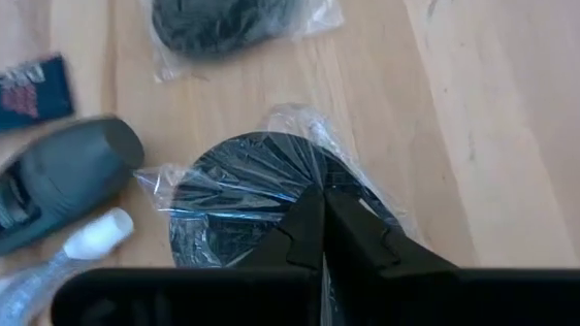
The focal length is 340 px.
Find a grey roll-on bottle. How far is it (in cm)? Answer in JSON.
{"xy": [62, 176], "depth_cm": 15.7}
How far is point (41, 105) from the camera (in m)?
0.204
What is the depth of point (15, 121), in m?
0.201
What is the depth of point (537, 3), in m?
0.193
